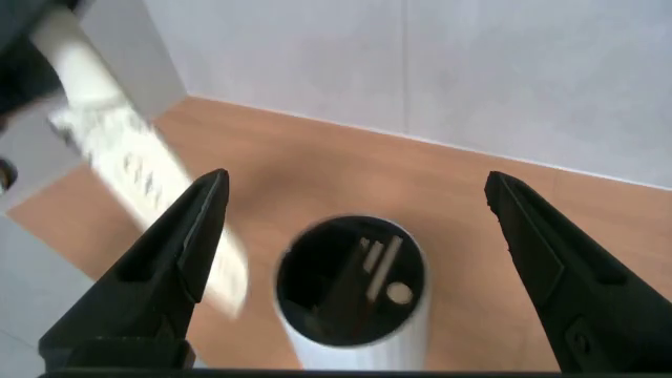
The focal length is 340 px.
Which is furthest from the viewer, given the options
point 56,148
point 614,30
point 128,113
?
point 56,148

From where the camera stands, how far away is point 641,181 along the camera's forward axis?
52.0cm

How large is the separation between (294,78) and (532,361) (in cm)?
66.2

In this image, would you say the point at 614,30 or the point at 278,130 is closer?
the point at 614,30

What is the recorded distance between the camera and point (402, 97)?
647 mm

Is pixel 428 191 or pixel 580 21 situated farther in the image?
pixel 428 191

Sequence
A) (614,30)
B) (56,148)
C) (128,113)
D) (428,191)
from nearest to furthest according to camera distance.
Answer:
1. (128,113)
2. (614,30)
3. (428,191)
4. (56,148)

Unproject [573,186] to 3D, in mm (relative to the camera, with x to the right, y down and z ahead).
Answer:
(383, -1, 549)

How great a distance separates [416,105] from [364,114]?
12.2 cm

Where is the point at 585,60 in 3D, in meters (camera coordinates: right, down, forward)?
(0.331, -0.168, 0.453)

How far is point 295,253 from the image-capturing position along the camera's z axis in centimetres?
32.2

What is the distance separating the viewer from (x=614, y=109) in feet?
1.55

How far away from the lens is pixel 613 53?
17.01 inches

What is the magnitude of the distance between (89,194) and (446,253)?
810mm

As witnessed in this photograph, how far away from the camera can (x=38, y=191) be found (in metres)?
0.84

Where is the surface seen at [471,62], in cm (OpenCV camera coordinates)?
(21.3, -19.4, 53.5)

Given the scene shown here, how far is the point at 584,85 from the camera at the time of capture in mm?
473

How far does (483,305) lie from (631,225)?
25.5cm

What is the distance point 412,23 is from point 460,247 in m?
0.36

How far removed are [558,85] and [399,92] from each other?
0.835ft

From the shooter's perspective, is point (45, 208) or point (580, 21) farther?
point (45, 208)

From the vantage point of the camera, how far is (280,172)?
2.377 feet

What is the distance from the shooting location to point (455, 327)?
423 mm
